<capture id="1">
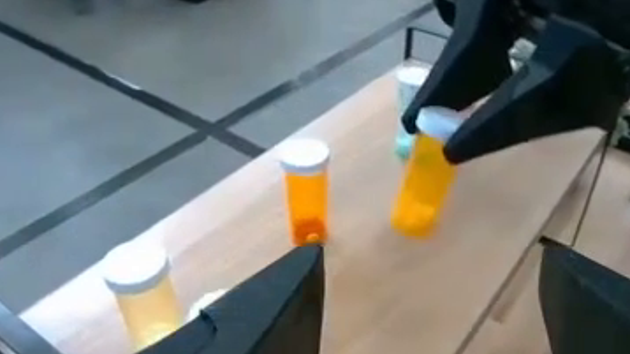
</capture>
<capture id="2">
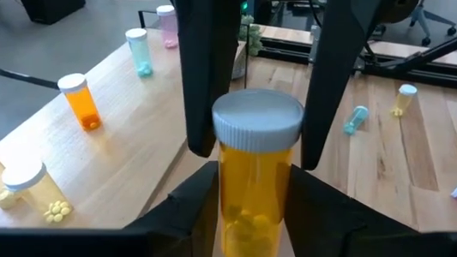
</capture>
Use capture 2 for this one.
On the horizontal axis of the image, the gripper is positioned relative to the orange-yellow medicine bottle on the right.
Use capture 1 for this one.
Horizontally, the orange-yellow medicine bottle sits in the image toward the right.
